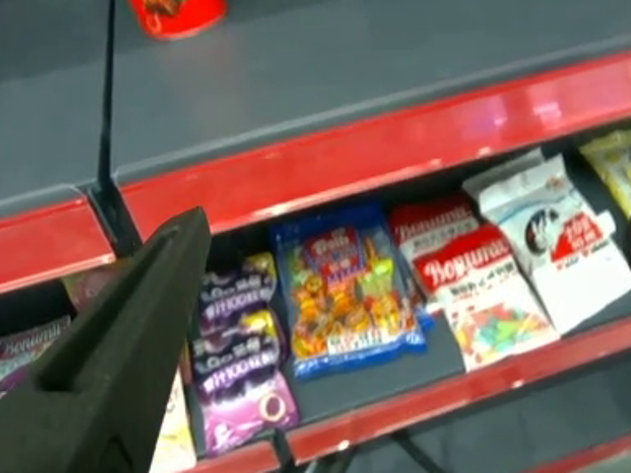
(1) Which sits further from the lens, the spot at (490,31) or the spot at (371,450)?
(A) the spot at (371,450)
(B) the spot at (490,31)
Solution: A
(2) The spot at (438,431) is how far from the camera?
(A) 447 mm
(B) 940 mm
Solution: B
(3) Check whether the distance from the camera to the spot at (12,192) is below 150 mm.
(A) No
(B) Yes
Solution: A
(4) Depth estimate for the spot at (0,138), please.
(A) 356 mm
(B) 921 mm
(C) 573 mm
Solution: A
(5) Say whether the spot at (267,172) is located less than 670 mm from the camera that shot this.
(A) No
(B) Yes
Solution: B
(6) What is the Euclidean distance between the spot at (490,31) and the spot at (371,450)?
(A) 801 mm
(B) 368 mm
Solution: A
